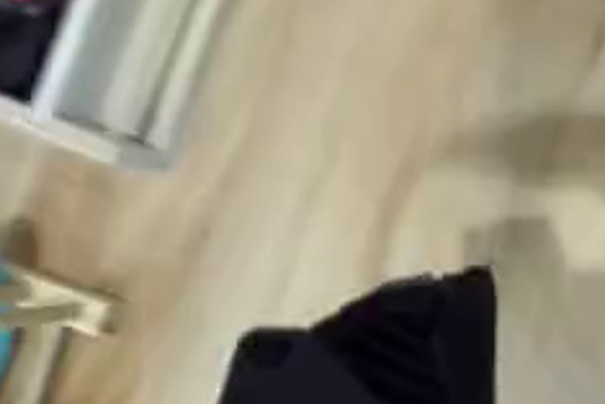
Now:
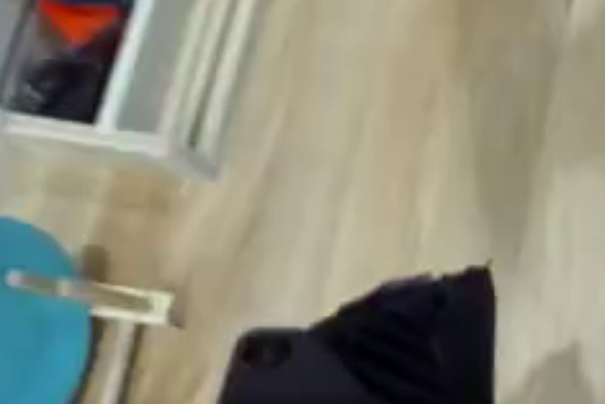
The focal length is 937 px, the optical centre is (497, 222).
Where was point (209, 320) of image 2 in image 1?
[145, 332]
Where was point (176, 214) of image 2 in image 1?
[120, 203]
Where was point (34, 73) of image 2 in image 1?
out of view
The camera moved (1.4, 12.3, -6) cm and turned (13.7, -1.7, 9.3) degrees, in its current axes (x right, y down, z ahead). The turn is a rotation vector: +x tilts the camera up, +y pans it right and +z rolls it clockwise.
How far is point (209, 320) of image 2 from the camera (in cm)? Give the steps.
In image 1: (145, 332)
Lens distortion: small
With the camera's turn undone = (145, 332) rotated by (-13.7, 1.7, -9.3) degrees = (197, 625)
Disparity in y = 625 - 320 = 305 px
Pixels from centre = 625 - 222 = 403 px
Depth = (focal length * move down - pixels from centre * move ahead) / disparity = (937 * 12.3 - 403 * (-6)) / 305 = (11525.1 - (-2418)) / 305 = 13943.1 / 305 = 45.7 cm
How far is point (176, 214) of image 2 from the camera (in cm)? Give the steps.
In image 1: (120, 203)
Lens distortion: small
With the camera's turn undone = (120, 203) rotated by (-13.7, 1.7, -9.3) degrees = (161, 489)
Disparity in y = 489 - 214 = 275 px
Pixels from centre = 489 - 222 = 267 px
Depth = (focal length * move down - pixels from centre * move ahead) / disparity = (937 * 12.3 - 267 * (-6)) / 275 = (11525.1 - (-1602)) / 275 = 13127.1 / 275 = 47.7 cm
